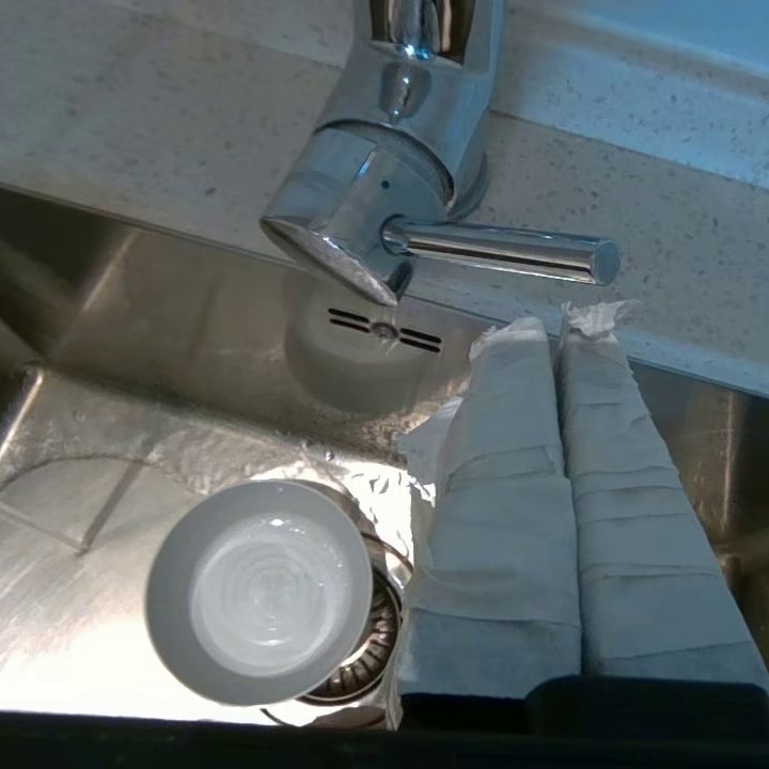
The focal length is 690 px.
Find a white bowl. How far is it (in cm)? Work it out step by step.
Pixel: (259, 580)
Edges: (147, 592), (370, 592)
Size in pixels = 370 - 147 = 223 px
Physical size ≈ 12.5 cm
Depth = focal length × physical size / size in pixels = 690 × 12.5 / 223 = 38.7 cm
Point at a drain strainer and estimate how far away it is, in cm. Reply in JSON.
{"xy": [354, 681], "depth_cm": 39.6}
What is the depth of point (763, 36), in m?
0.246
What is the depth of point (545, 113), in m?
0.287
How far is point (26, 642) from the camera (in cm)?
39.3
